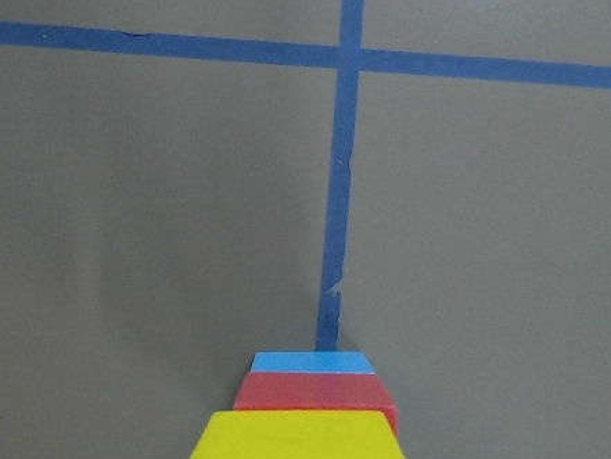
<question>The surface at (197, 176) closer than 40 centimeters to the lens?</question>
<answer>yes</answer>
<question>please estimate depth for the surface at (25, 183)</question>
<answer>28.6 centimeters</answer>
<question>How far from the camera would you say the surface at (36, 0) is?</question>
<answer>28.7 centimeters</answer>
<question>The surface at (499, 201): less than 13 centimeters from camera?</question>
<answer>no</answer>
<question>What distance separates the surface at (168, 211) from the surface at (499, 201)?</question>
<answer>15.0 centimeters</answer>
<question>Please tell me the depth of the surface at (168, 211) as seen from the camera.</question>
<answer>28.8 centimeters</answer>
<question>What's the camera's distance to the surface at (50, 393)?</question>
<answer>28.5 centimeters</answer>
